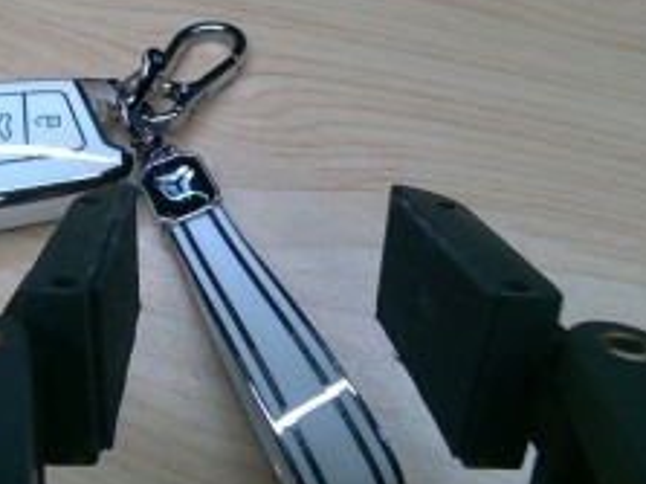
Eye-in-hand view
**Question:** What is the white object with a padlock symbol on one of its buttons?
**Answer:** It appears to be a car key fob.

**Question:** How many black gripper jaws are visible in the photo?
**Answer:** Two gripper jaws

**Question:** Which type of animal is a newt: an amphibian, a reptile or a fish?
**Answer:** A newt is an amphibian.

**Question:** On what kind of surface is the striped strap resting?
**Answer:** The striped strap is resting on a light surface with a wood-grain pattern.

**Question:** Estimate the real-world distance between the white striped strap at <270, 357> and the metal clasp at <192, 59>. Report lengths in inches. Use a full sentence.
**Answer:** The white striped strap at <270, 357> and the metal clasp at <192, 59> are 3.8 in apart.

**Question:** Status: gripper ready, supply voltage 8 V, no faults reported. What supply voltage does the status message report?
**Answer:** The reported supply voltage is 8 V.

